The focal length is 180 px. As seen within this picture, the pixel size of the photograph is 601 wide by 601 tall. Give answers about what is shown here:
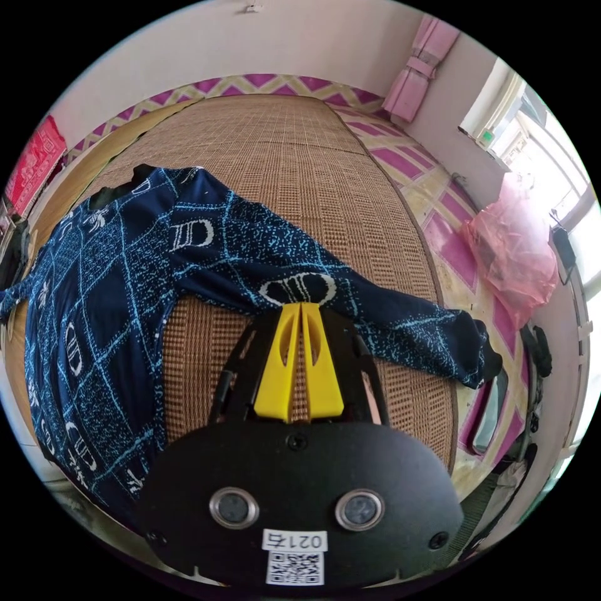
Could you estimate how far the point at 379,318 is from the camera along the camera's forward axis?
0.162m

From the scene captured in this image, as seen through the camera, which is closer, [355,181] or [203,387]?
[203,387]

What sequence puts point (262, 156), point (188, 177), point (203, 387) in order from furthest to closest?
point (262, 156)
point (188, 177)
point (203, 387)

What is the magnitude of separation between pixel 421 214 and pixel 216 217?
391 mm

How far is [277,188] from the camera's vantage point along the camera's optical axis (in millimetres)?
246

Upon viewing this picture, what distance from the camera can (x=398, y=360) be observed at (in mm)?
167

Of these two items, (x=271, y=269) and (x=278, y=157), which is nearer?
(x=271, y=269)

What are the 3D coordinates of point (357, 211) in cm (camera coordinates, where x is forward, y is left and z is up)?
(25.4, -8.8, 15.0)

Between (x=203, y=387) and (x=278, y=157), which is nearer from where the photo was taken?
(x=203, y=387)

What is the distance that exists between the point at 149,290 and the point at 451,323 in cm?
36.7

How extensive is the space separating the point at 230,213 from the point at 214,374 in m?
0.190

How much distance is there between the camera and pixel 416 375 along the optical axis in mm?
175

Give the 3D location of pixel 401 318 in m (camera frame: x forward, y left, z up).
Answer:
(0.164, -0.101, -0.014)

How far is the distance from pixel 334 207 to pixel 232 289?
199 millimetres

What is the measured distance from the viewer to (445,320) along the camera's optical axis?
0.589ft

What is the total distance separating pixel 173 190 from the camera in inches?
7.57

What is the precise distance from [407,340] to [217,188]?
318mm

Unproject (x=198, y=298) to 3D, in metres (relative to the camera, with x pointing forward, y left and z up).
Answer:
(0.168, 0.110, 0.007)

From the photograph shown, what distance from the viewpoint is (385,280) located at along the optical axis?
213 mm

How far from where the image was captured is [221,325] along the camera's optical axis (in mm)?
166

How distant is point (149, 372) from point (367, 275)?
26.8 cm

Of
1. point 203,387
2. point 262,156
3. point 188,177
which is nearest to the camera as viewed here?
point 203,387

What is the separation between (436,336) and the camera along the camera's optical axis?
0.172 meters
